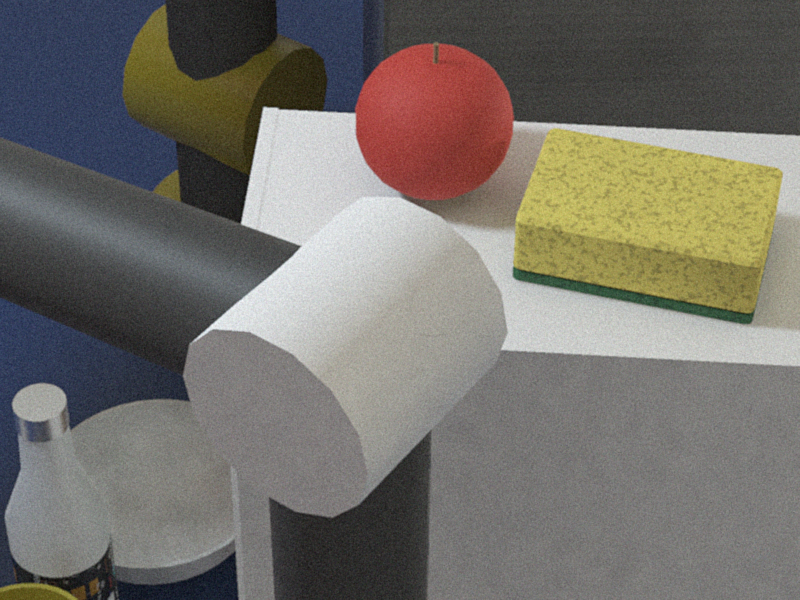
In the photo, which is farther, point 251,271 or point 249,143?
point 249,143

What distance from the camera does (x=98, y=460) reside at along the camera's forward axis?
1393mm

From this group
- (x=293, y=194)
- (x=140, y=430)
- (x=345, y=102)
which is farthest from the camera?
(x=345, y=102)

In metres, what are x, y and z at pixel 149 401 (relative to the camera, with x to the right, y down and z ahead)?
(-0.172, 0.070, 1.396)

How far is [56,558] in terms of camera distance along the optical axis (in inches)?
46.75

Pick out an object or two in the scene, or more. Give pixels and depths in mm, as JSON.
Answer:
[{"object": "bowl", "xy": [159, 489], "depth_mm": 1399}]

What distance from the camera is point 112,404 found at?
4.807ft

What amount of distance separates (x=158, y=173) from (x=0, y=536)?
39.7 centimetres

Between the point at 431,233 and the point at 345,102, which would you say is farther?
the point at 345,102

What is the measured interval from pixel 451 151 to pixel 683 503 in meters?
0.20

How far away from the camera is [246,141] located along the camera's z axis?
1.45m

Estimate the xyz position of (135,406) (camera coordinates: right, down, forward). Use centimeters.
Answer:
(-18.1, 7.3, 139.4)

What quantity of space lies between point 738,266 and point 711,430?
8.1 cm

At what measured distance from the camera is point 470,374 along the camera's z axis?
0.59m

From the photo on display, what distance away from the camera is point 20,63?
1770 mm

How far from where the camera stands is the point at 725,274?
884mm

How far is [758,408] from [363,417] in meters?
0.39

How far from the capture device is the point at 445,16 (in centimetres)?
119.4
